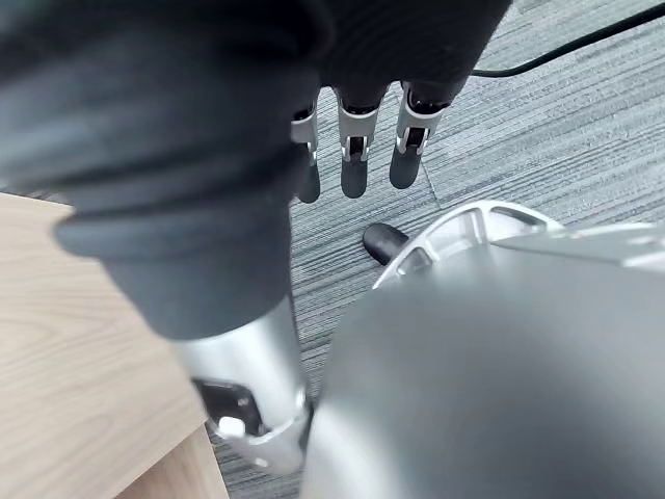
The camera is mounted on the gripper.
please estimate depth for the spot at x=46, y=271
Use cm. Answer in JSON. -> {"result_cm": 44.6}
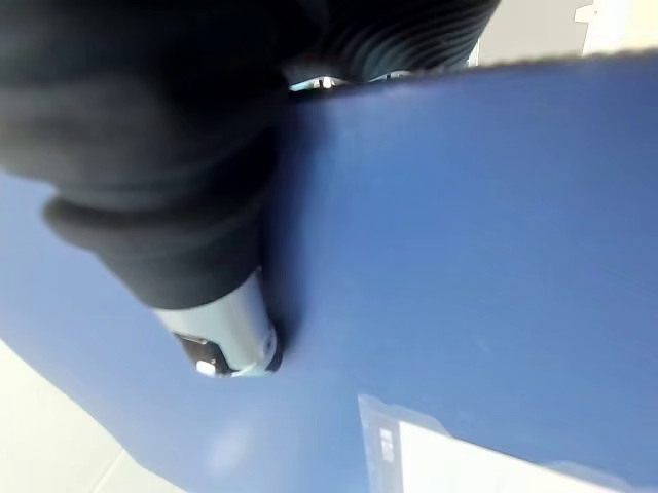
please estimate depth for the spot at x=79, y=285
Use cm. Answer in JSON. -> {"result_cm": 12.4}
